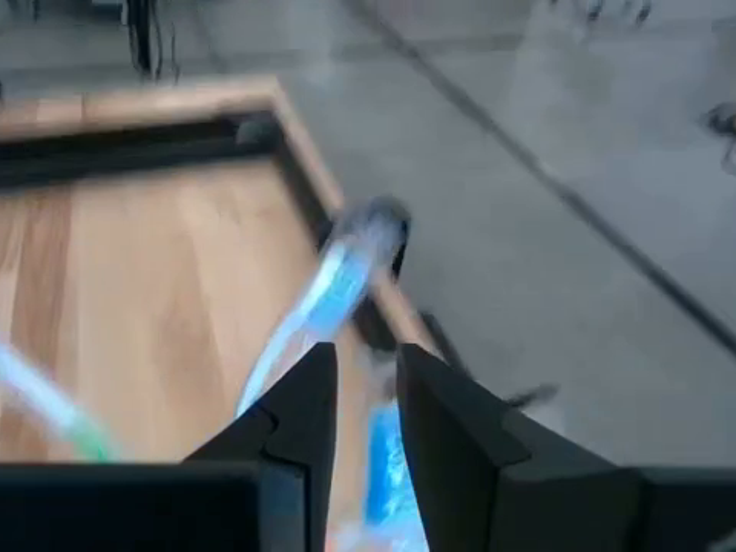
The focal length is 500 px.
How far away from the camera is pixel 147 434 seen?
27.7cm

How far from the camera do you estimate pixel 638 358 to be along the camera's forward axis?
1535 millimetres

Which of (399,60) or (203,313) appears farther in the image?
(399,60)

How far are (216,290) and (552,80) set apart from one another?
2997mm

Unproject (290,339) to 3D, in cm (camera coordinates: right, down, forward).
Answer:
(-2.7, 2.2, 17.1)

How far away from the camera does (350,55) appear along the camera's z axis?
2.845 meters

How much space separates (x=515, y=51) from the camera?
3.163 meters

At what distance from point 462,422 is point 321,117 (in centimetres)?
237.7

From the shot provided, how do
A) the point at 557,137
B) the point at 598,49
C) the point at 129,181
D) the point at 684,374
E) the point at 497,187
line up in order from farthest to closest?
the point at 598,49, the point at 557,137, the point at 497,187, the point at 684,374, the point at 129,181

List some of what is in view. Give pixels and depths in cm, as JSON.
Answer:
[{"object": "blue toothbrush", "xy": [322, 313], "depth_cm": 16.6}]

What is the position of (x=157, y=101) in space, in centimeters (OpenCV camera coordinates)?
(-24.0, -19.8, 54.3)

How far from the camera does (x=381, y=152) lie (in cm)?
215.4

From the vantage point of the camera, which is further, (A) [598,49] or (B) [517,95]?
(A) [598,49]

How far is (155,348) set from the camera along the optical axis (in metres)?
0.318

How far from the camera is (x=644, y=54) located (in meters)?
3.354

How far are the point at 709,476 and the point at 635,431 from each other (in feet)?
5.010

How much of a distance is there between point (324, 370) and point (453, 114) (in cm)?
256.3

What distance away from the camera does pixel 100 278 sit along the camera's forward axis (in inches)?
13.96
